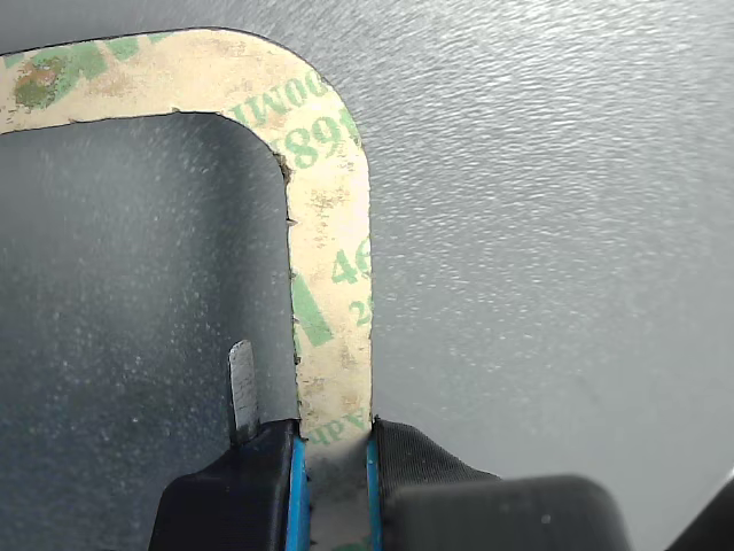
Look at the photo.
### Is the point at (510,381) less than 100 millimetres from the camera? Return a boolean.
false

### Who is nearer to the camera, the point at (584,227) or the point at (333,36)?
Between the point at (584,227) and the point at (333,36), the lens is nearest to the point at (333,36).

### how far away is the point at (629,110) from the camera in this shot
The range from the camera to the point at (629,110) is 139 millimetres.

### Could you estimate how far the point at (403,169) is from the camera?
The depth of the point at (403,169) is 137 millimetres.

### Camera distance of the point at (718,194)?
The point at (718,194) sits 152 millimetres from the camera.

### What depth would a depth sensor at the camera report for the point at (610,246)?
The range from the camera to the point at (610,246) is 153 millimetres.

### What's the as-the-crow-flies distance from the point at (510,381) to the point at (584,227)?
The actual distance between the point at (510,381) and the point at (584,227) is close to 36 millimetres.

